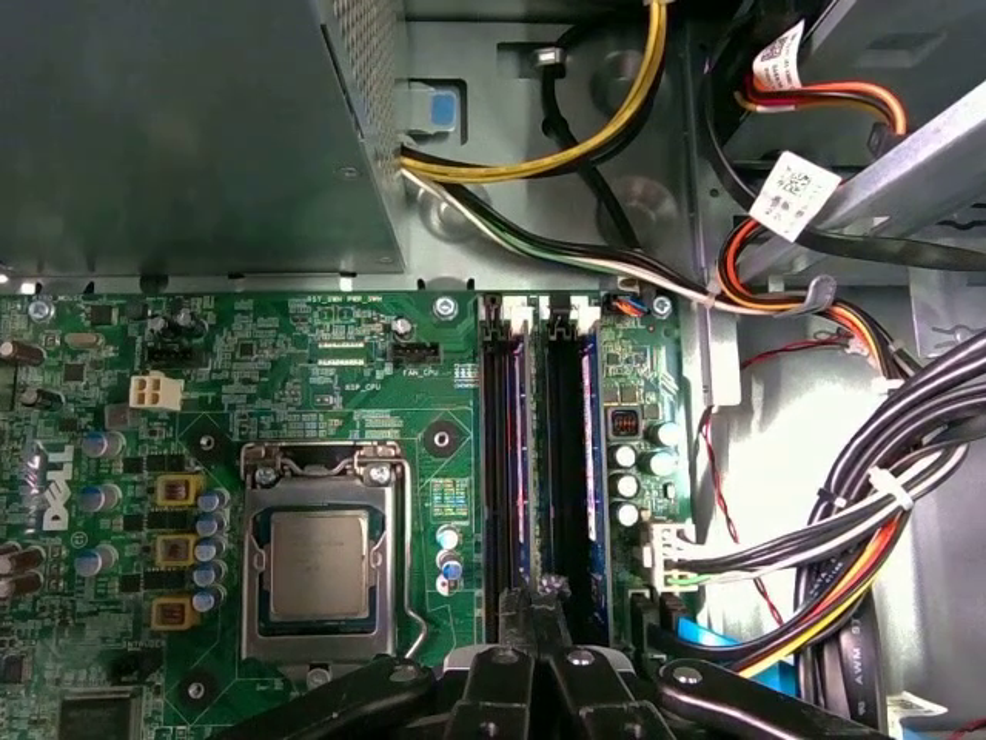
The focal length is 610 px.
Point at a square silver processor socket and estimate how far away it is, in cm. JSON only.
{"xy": [319, 548], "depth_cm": 18.7}
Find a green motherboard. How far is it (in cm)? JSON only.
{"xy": [244, 497], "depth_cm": 19.2}
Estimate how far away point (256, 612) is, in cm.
18.4
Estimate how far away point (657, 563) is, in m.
0.174
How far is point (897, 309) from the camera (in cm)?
21.4
